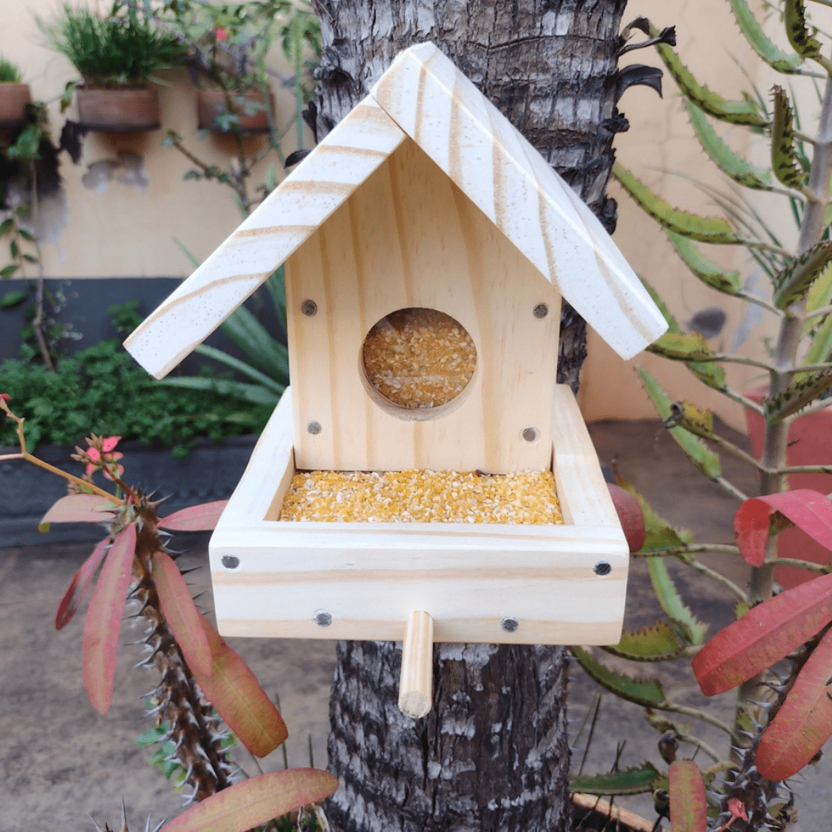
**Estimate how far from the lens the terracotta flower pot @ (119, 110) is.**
It's about 226.4 centimeters away.

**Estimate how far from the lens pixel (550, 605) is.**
It's about 80.0 centimeters away.

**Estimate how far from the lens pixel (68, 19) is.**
It's about 223.5 centimeters away.

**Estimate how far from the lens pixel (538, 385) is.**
It's about 91.4 centimeters away.

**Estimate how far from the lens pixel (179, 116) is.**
It's about 242.4 centimeters away.

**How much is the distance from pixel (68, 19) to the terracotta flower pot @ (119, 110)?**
About 18.4 centimeters, straight-line.

